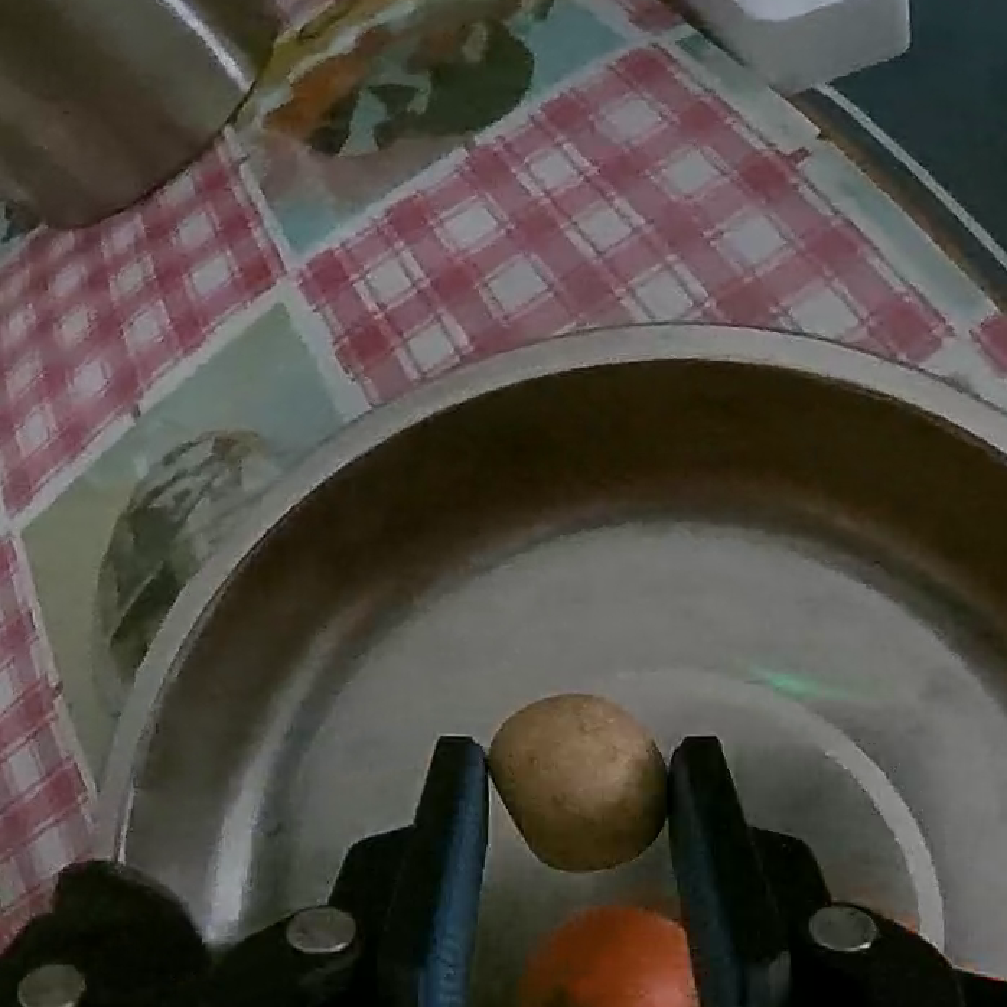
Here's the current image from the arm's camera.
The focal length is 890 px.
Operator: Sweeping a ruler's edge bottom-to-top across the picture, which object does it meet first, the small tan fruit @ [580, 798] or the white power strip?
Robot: the small tan fruit
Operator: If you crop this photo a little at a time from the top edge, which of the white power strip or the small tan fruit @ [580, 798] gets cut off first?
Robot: the white power strip
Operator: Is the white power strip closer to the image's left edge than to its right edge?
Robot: no
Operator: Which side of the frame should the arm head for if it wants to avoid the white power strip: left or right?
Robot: left
